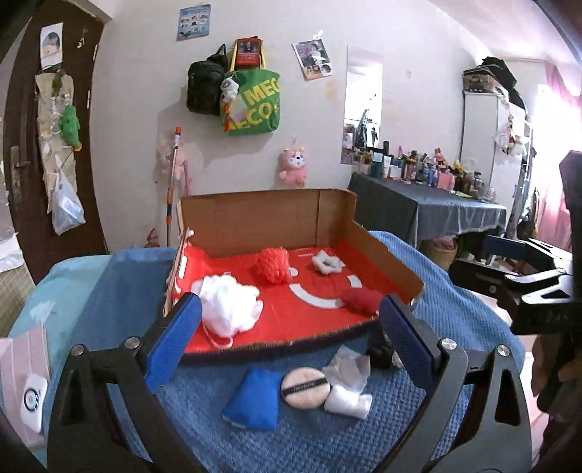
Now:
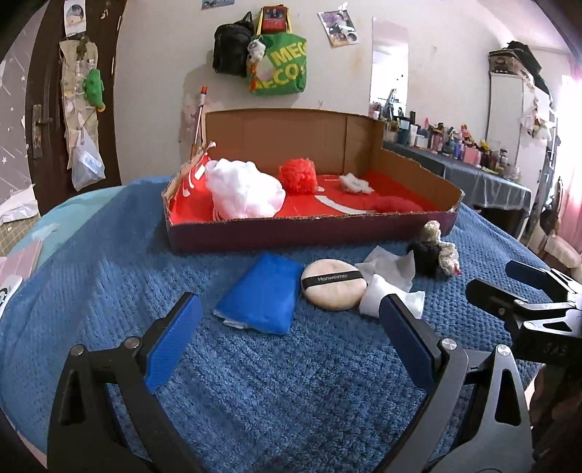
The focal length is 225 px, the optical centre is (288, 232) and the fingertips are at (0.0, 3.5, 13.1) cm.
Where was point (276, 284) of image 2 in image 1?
[263, 396]
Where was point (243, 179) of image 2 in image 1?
[226, 305]
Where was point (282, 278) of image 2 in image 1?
[267, 389]
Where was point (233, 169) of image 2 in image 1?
[217, 293]
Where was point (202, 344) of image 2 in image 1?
[220, 439]
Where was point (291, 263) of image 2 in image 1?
[273, 375]
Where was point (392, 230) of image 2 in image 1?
[355, 331]
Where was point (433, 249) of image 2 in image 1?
[387, 352]
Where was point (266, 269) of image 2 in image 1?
[255, 383]
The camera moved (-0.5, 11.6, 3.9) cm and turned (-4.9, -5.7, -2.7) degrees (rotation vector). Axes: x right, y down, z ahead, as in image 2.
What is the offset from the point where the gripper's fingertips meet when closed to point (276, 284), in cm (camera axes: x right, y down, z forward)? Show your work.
In image 1: (263, 396)
Lens distortion: too large to triangulate
Estimated depth ≈ 17.0 cm
Right of the camera = (x - centre x) × depth / focal length = (276 - 288) × 17.0 / 225 = -0.9 cm
Down from the camera = (y - centre y) × depth / focal length = (284 - 232) × 17.0 / 225 = 3.9 cm
Offset = (right, down, depth) - fingertips = (-0.9, 3.9, 17.0) - (0.0, 3.5, 13.1) = (-0.9, 0.4, 3.9) cm
Would closing now pinch that exact spot? no
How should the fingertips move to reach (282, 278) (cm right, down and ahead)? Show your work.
In image 1: (267, 389)
Lens distortion: too large to triangulate
Estimated depth ≈ 17.6 cm
Right of the camera = (x - centre x) × depth / focal length = (282 - 288) × 17.6 / 225 = -0.5 cm
Down from the camera = (y - centre y) × depth / focal length = (278 - 232) × 17.6 / 225 = 3.6 cm
Offset = (right, down, depth) - fingertips = (-0.5, 3.6, 17.6) - (0.0, 3.5, 13.1) = (-0.5, 0.1, 4.5) cm
Would closing now pinch that exact spot? no
